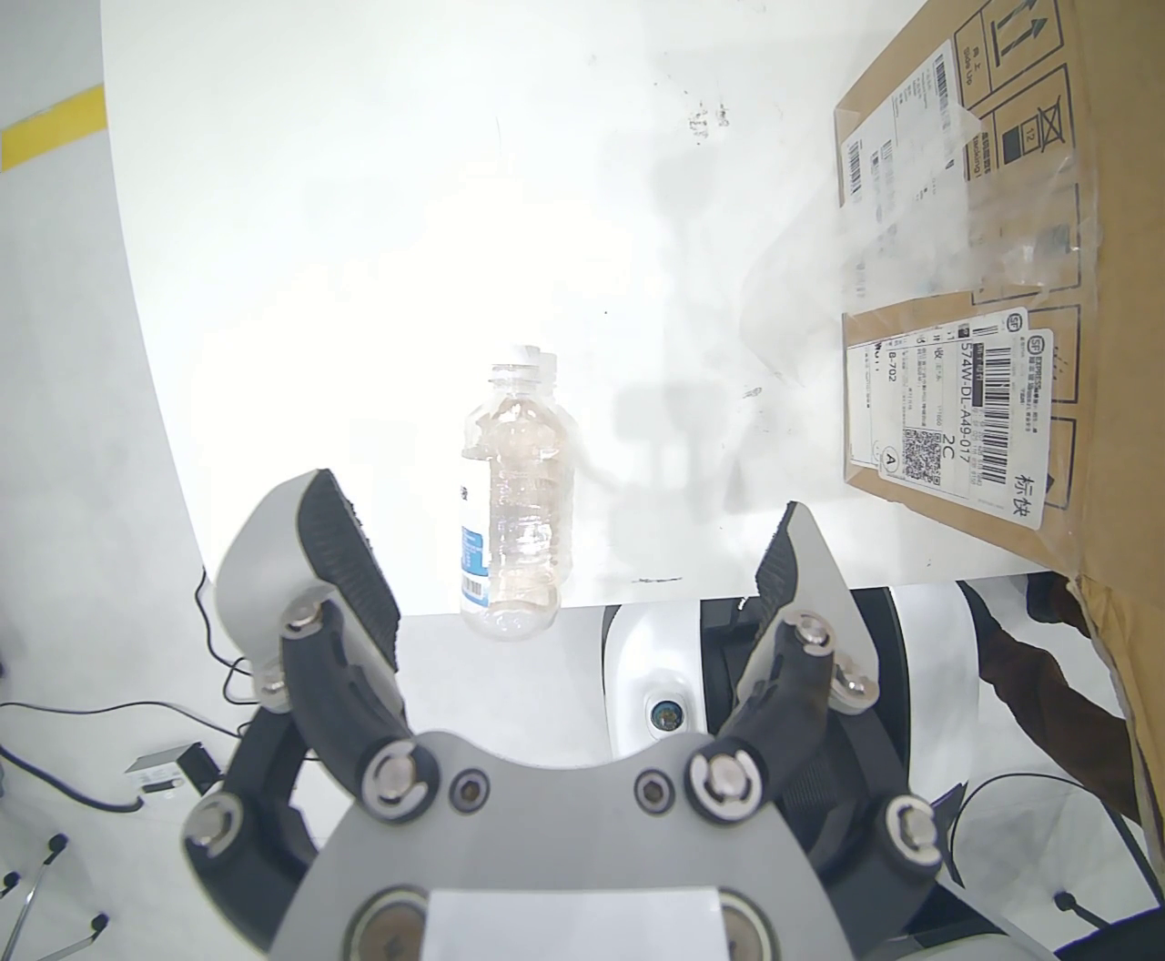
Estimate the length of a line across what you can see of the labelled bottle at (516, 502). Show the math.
True span ≈ 18.8 cm
Edge pixels: (516, 347), (516, 639)
Span in pixels = 639 - 347 = 292 px
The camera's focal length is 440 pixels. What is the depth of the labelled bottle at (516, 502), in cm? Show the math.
Depth = focal length × true span / span in pixels = 440 × 18.8 / 292 = 28.3 cm
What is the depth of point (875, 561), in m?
0.30
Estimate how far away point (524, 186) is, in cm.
27.1
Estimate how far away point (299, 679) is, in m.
0.07
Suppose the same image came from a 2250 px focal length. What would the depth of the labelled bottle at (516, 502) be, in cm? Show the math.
Depth = focal length × true span / span in pixels = 2250 × 18.8 / 292 = 144.9 cm
